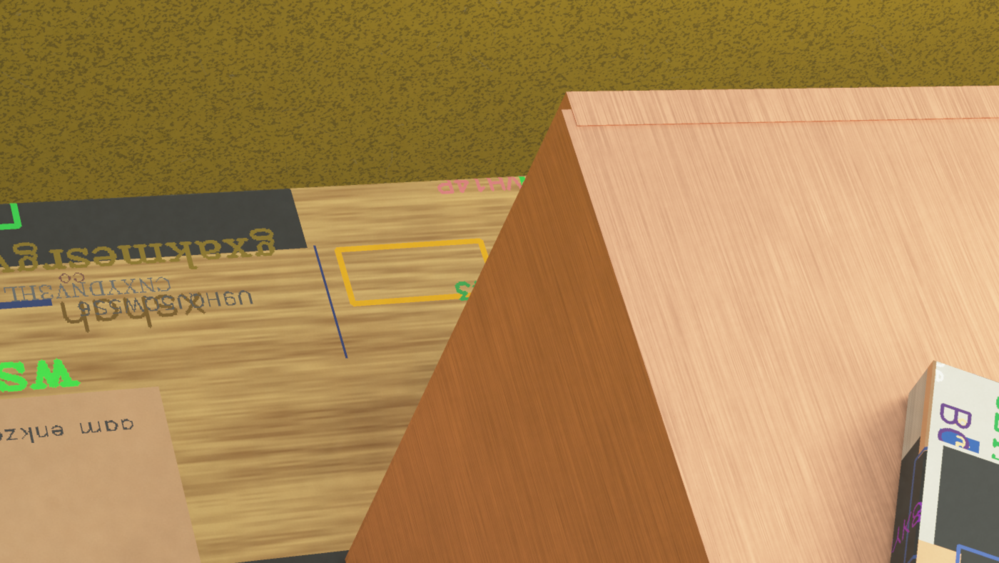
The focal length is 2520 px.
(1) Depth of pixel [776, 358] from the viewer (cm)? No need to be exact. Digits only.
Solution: 79
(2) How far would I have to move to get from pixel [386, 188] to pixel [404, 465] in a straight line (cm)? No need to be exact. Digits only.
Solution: 24
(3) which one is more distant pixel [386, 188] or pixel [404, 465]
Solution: pixel [386, 188]
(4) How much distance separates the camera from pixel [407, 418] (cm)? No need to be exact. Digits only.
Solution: 112
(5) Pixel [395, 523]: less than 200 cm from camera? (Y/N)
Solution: Y.
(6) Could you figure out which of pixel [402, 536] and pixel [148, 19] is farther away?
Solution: pixel [148, 19]
